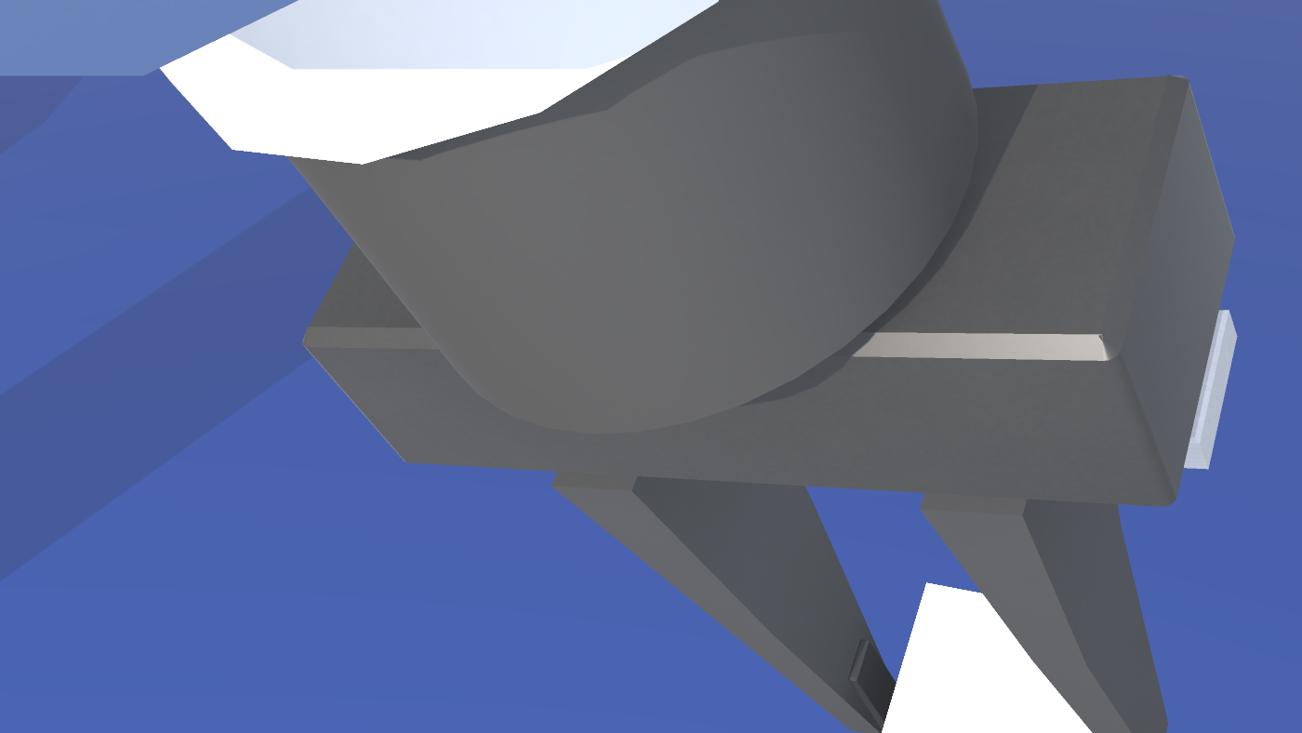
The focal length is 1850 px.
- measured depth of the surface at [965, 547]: 23.1 centimetres
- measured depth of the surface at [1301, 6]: 117.2 centimetres
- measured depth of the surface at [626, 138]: 16.8 centimetres
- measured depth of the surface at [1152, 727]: 28.8 centimetres
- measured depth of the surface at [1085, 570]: 25.0 centimetres
